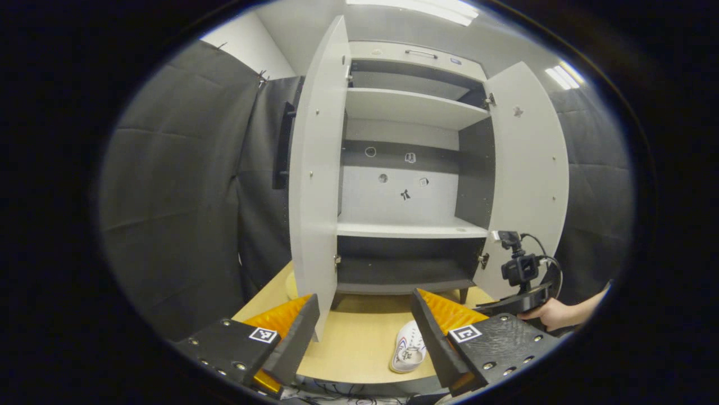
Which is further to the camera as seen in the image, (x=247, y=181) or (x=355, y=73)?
(x=247, y=181)

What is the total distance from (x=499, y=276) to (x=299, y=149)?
23.61 inches

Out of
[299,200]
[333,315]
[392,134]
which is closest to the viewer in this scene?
[299,200]

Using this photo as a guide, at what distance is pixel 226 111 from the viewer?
559mm

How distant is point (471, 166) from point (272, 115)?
2.869 ft

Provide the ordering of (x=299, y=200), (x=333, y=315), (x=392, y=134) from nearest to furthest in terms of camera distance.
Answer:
(x=299, y=200) → (x=333, y=315) → (x=392, y=134)

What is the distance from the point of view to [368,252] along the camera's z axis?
0.698 meters

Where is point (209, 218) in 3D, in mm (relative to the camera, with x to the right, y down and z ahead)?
(-653, 70, 574)

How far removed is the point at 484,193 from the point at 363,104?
51.7cm

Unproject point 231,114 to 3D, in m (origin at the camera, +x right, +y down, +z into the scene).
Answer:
(-0.598, -0.474, 0.570)

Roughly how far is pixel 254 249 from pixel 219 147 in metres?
0.573

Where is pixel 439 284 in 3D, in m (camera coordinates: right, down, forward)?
(0.256, 0.294, 0.483)

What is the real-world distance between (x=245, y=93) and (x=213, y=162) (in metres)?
0.406

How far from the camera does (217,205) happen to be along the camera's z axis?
587 mm

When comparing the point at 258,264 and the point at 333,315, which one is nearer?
the point at 333,315

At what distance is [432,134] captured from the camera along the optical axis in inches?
24.49

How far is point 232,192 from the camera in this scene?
687 millimetres

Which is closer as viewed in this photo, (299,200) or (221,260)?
(299,200)

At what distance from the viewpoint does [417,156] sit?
0.639 m

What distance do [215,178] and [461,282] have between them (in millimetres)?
1048

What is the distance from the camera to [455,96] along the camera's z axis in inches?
22.57

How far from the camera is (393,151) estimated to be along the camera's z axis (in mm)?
638

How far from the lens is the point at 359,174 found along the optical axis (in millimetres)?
656
